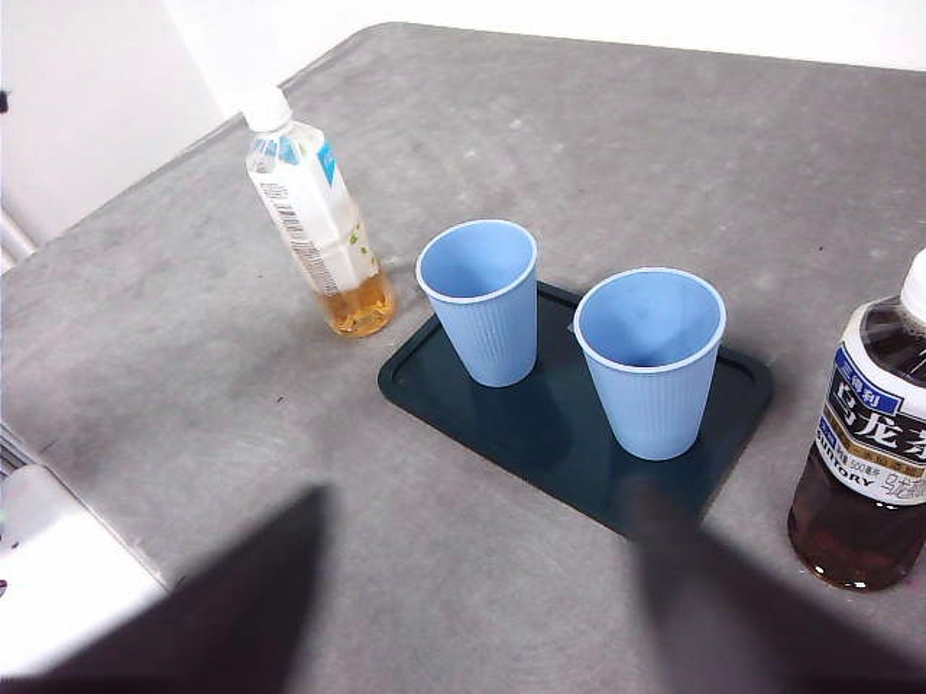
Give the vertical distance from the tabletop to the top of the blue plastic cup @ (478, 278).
Its top is 106 mm up.
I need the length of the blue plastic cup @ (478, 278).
Roughly 117 mm.
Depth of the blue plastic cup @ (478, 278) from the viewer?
Looks like 486 mm.
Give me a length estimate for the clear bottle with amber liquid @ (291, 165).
Around 210 mm, longest side.
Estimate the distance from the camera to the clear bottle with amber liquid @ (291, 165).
459 mm, roughly.
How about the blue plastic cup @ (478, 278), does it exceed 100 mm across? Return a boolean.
False
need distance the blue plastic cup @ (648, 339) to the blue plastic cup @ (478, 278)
Approximately 133 mm.
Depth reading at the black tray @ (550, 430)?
462 mm, roughly.
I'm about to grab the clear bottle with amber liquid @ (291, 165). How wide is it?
Roughly 59 mm.
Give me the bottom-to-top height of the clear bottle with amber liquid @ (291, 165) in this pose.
I'd say 201 mm.
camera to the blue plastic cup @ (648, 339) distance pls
I'd say 430 mm.
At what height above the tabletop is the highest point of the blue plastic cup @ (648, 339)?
It reaches 108 mm.
